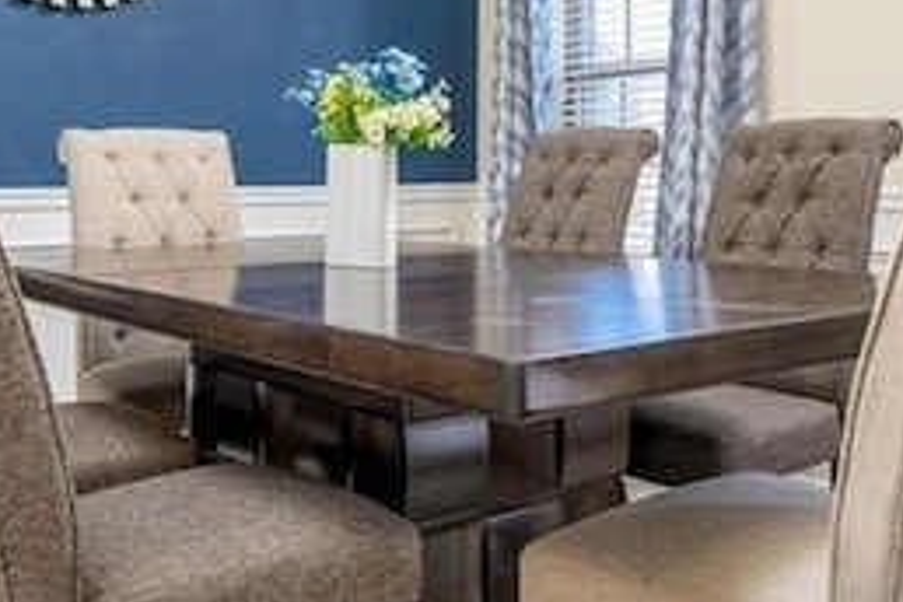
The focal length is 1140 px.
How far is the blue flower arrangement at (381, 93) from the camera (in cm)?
225.2
